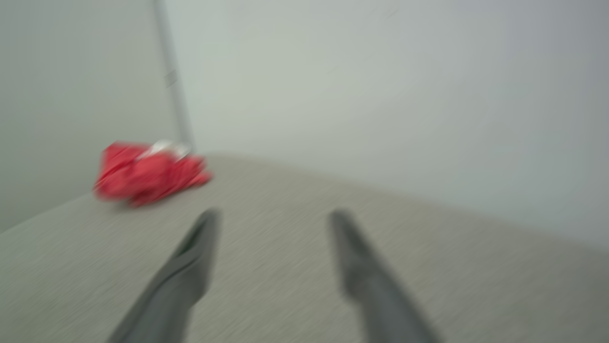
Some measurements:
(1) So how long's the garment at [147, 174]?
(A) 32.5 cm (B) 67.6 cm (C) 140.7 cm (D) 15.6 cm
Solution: D
